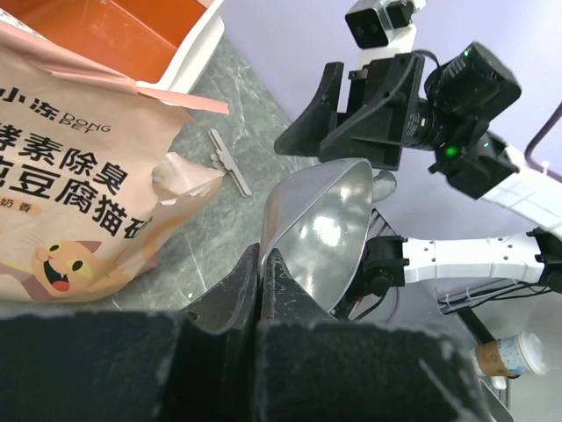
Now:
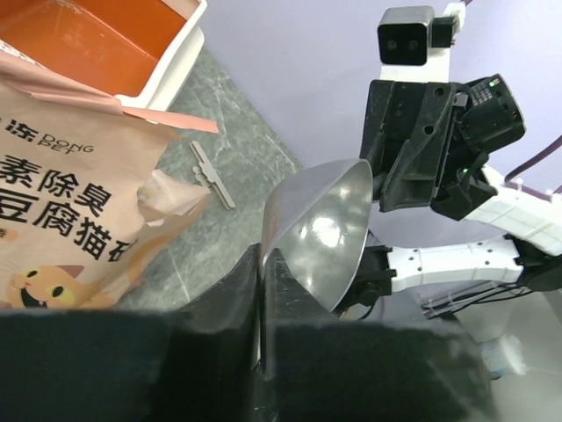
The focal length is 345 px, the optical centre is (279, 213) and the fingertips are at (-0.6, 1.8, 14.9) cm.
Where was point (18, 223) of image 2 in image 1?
[41, 199]
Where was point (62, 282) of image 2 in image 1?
[82, 257]
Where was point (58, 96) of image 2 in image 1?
[77, 75]
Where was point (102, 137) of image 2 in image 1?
[118, 117]
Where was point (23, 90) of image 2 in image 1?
[44, 69]
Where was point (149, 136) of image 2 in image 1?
[164, 118]
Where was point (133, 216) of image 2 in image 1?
[148, 195]
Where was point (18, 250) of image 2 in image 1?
[42, 224]
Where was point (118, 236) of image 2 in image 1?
[133, 214]
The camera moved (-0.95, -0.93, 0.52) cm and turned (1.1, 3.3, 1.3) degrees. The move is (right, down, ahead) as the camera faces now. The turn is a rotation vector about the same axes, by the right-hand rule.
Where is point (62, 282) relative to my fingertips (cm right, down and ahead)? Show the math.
In image 1: (82, 257)
Lens distortion: small
Corrected for the turn = (82, 257) rotated by (-1.1, -3.3, -1.3) degrees = (55, 270)
Shift in y = 270 − 282 = -12 px
Pixels from centre = 270 − 213 = 57 px
Depth = (focal length × move down − pixels from centre × move ahead) / shift = (345 × (-0.93) − 57 × 0.52) / (-12) = (-320.85 − 29.64) / (-12) = -350.49 / (-12) = 29.2 cm
Right of the camera ≈ -18.6 cm
Down from the camera ≈ 5.9 cm
Offset = (right, down, depth) − fingertips = (-18.6, 5.9, 29.2) − (-0.6, 1.8, 14.9) = (-18.0, 4.1, 14.3) cm
Would the fingertips close on that exact spot? no
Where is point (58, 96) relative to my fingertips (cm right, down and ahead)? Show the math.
In image 1: (77, 75)
Lens distortion: small
Corrected for the turn = (77, 75) rotated by (-1.1, -3.3, -1.3) degrees = (48, 83)
Shift in y = 83 − 96 = -13 px
Pixels from centre = 83 − 213 = -130 px
Depth = (focal length × move down − pixels from centre × move ahead) / shift = (345 × (-0.93) − (-130) × 0.52) / (-13) = (-320.85 − (-67.6)) / (-13) = -253.25 / (-13) = 19.5 cm
Right of the camera ≈ -12.7 cm
Down from the camera ≈ -6.7 cm
Offset = (right, down, depth) − fingertips = (-12.7, -6.7, 19.5) − (-0.6, 1.8, 14.9) = (-12.1, -8.5, 4.6) cm
Would the fingertips close on that exact spot? no
